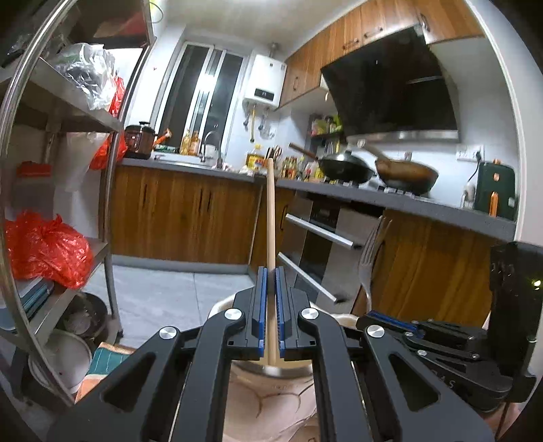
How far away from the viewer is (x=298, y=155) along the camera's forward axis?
1854 mm

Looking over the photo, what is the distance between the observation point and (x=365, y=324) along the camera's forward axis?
0.15 metres

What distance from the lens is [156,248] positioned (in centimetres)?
135.5

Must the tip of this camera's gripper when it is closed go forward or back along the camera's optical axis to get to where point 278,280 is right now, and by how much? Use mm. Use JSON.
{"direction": "back", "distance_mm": 20}

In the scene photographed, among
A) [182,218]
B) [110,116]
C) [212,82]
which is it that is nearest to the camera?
[110,116]

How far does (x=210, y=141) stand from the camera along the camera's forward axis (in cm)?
188.4

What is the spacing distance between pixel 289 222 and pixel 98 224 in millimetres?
1353

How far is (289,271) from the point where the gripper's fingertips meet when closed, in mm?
974

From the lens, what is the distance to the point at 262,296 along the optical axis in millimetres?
96

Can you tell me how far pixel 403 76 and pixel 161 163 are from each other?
5.149ft

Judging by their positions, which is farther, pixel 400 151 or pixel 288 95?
pixel 288 95

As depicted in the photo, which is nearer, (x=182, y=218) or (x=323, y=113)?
(x=182, y=218)

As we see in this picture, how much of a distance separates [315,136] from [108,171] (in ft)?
5.26

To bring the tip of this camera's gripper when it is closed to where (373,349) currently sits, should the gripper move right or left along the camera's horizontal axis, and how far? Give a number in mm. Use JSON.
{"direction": "right", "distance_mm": 35}

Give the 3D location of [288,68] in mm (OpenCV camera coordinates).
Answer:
(203, -1586, 1717)

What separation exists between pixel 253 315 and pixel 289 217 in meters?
0.98

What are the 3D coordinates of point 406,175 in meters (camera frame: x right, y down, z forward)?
(0.553, -0.193, 0.700)

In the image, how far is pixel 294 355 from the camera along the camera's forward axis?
0.07m

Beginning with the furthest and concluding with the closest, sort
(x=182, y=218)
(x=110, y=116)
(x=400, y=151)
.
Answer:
(x=182, y=218) → (x=400, y=151) → (x=110, y=116)

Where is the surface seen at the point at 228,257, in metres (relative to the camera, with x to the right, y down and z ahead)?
(-0.312, 0.268, 1.588)

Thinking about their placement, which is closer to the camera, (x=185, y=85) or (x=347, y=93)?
(x=347, y=93)

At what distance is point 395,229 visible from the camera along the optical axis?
1.763ft

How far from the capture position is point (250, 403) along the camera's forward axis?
0.277ft

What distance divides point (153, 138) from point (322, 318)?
1.72 meters

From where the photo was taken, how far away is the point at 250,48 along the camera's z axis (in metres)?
1.73

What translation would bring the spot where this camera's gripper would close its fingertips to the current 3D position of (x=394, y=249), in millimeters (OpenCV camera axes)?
(370, 41, 403)

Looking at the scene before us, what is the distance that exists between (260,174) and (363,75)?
0.99 m
